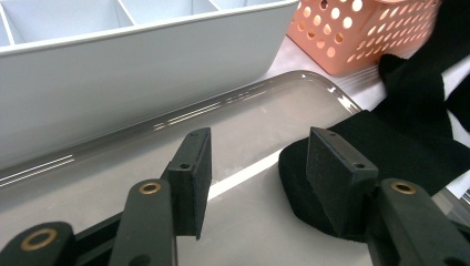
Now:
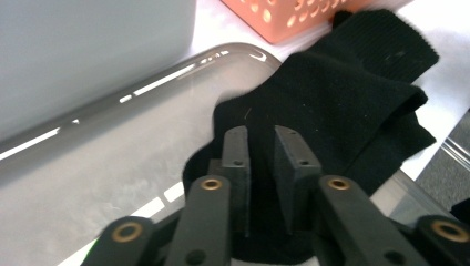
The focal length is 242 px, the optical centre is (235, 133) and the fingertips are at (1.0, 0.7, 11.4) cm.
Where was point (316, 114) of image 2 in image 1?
[364, 127]
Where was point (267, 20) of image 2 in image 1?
[331, 55]
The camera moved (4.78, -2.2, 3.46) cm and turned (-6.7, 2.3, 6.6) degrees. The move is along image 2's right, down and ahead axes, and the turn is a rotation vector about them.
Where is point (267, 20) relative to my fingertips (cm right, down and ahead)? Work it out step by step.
Same point in image 1: (331, 55)
Lens distortion: small
With the camera's turn undone = (331, 55) rotated by (6.7, -2.3, -6.6) degrees = (313, 13)
Disparity in x = 313 - 267 = 46 px
Pixels from centre = 313 - 235 = 78 px
Depth = (focal length * move right - pixels from centre * move ahead) / disparity = (242 * 4.78 - 78 * 3.46) / 46 = (1156.76 - 269.88) / 46 = 886.88 / 46 = 19.3 cm
Right of the camera = (x - centre x) * depth / focal length = (267 - 235) * 19.3 / 242 = 2.6 cm
Down from the camera = (y - centre y) * depth / focal length = (20 - 133) * 19.3 / 242 = -9.0 cm
From the fingertips = (right, down, depth) - fingertips = (2.6, -9.0, 19.3) - (1.0, 0.7, 11.4) = (1.6, -9.7, 7.9) cm
Between the fingers? no
